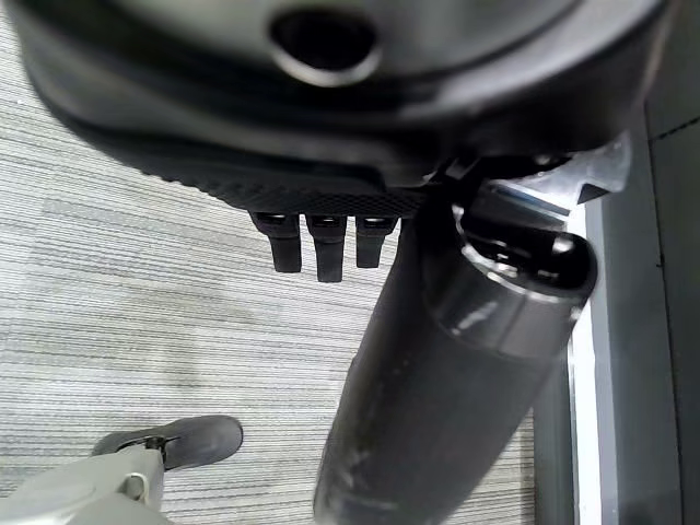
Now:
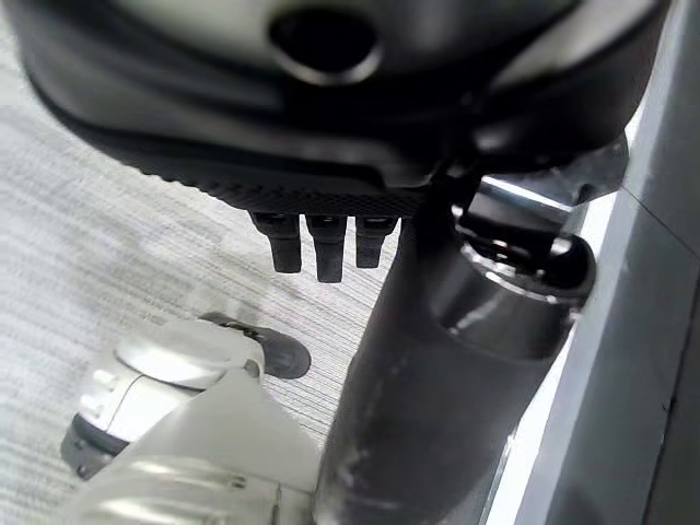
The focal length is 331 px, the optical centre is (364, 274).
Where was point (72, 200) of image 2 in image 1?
[149, 267]
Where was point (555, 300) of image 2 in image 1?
on the gripper
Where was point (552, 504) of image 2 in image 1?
[611, 360]
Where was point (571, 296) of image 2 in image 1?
on the gripper
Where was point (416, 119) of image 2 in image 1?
on the gripper
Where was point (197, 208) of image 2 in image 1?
[250, 236]
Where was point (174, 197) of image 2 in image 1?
[228, 234]
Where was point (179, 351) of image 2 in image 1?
hidden
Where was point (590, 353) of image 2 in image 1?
[597, 238]
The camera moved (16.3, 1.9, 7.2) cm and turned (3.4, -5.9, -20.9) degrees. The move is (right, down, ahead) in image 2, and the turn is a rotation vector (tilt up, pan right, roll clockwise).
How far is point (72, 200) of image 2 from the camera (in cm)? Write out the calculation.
Same point in image 1: (149, 267)
Lens distortion: small
Corrected for the turn = (149, 267) rotated by (-3.4, 5.9, 20.9) degrees = (207, 220)
Parallax in x = 207 - 72 = 135 px
Pixels from centre = 207 - 364 = -157 px
Depth = (focal length * move right - pixels from centre * move ahead) / parallax = (331 * 16.3 - (-157) * 7.2) / 135 = (5395.3 - (-1130.4)) / 135 = 6525.7 / 135 = 48.3 cm
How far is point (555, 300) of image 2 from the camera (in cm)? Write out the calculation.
Same point in image 1: it moves with the camera, so can't triangulate
Depth ≈ 5.6 cm
